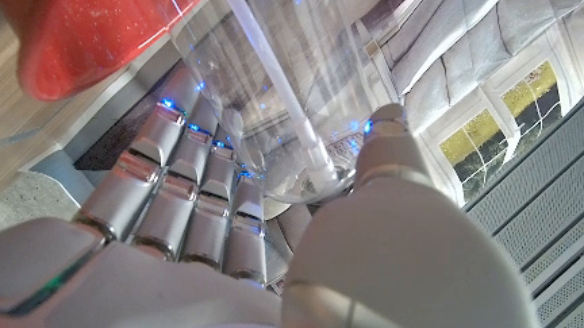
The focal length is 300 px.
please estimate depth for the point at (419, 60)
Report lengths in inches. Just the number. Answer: 28.9
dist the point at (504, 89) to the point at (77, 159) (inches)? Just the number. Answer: 43.6
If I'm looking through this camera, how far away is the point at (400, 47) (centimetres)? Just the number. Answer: 68.9
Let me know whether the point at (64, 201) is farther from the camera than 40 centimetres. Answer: Yep.
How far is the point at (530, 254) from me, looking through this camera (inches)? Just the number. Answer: 59.2
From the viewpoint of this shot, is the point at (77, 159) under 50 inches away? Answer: Yep.
